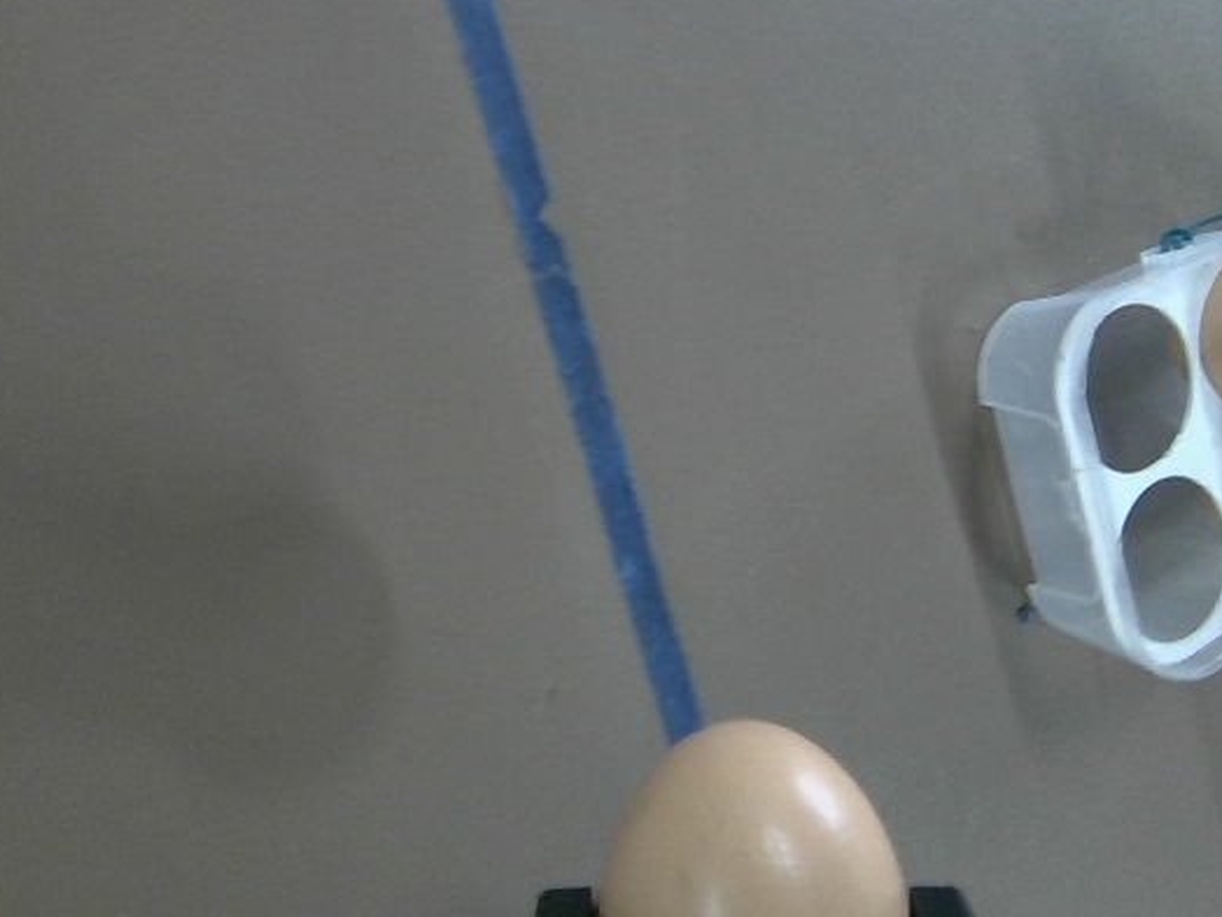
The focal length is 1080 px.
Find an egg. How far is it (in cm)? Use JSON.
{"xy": [749, 824], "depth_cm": 14.7}
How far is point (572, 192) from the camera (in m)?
0.245
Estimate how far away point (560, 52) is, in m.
0.243
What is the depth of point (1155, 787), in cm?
32.2
